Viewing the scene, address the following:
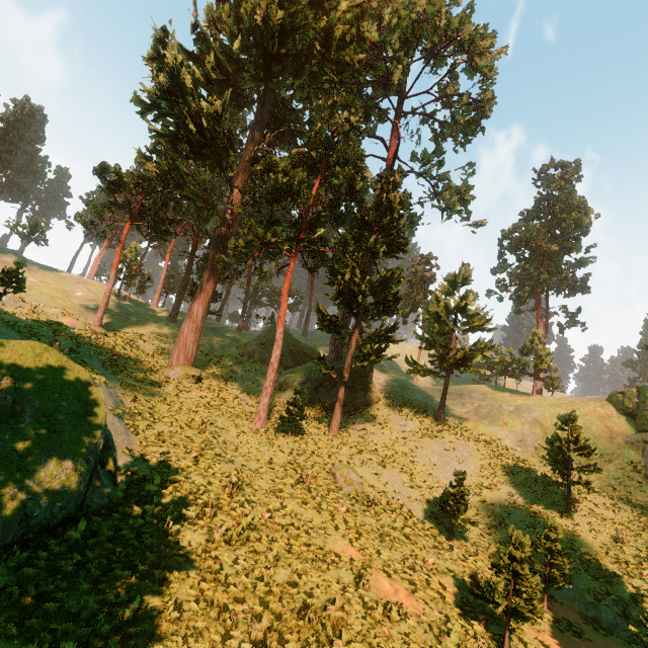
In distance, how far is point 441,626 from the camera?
9961 millimetres

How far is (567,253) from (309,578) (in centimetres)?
6333

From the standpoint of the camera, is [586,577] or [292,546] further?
[586,577]

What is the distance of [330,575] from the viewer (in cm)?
1086

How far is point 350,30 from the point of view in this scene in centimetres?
2873

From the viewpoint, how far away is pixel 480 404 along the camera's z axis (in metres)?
40.5

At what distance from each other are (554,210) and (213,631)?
7289cm

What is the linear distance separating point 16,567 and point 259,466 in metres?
10.4

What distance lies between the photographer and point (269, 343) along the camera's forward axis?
39531mm

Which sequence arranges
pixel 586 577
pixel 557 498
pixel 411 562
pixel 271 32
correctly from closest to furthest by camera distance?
pixel 411 562
pixel 586 577
pixel 557 498
pixel 271 32

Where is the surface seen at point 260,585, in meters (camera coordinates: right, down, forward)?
(-1.88, 7.76, 9.60)

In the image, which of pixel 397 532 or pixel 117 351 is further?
pixel 117 351

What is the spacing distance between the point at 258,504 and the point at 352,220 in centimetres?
2307

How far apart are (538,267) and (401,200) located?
39106 mm

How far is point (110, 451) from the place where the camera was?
1185 cm

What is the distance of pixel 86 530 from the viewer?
9.42m

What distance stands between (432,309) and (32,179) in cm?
9013

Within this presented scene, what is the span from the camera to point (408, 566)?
1287 cm

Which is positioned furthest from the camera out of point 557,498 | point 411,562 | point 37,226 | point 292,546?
point 37,226

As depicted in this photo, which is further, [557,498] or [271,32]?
[271,32]

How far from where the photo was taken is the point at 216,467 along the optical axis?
14562 mm

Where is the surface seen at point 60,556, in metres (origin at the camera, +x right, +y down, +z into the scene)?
(-6.88, 6.06, 8.45)

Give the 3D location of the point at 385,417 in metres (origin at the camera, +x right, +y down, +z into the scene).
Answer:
(6.02, 9.21, 31.86)
